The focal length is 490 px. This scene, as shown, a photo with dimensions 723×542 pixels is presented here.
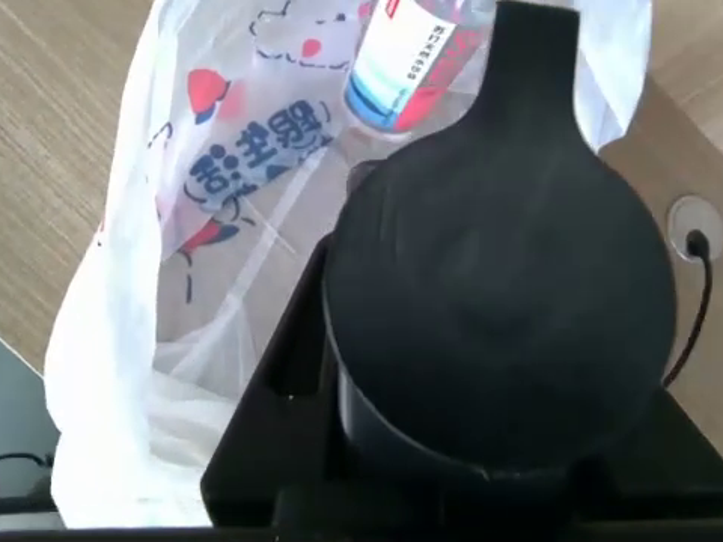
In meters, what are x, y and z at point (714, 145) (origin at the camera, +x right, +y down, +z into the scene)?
(0.289, -0.103, 0.382)

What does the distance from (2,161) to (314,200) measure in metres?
0.18

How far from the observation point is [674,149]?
40.5 centimetres

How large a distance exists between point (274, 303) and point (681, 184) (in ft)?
1.21

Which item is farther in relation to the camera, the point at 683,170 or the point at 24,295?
the point at 683,170

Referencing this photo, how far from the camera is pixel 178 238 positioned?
30.0 centimetres

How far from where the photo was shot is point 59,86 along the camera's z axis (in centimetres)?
30.9

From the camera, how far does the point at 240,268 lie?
30.6 centimetres

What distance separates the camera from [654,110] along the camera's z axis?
0.40 m

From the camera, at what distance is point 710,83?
0.35 meters

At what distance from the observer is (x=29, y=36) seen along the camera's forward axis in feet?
1.02

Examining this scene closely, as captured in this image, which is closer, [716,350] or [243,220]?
[243,220]

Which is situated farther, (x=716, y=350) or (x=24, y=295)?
(x=716, y=350)

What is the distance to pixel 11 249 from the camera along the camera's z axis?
0.946 ft

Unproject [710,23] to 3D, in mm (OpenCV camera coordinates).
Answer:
(240, -171, 321)

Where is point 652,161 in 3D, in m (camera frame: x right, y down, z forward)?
(0.258, -0.097, 0.418)

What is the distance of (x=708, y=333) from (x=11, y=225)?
0.52 meters

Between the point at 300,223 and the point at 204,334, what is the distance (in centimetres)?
8.9

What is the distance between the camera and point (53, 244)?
0.29 meters

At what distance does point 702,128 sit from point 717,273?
132 millimetres

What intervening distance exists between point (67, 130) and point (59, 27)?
0.225 feet
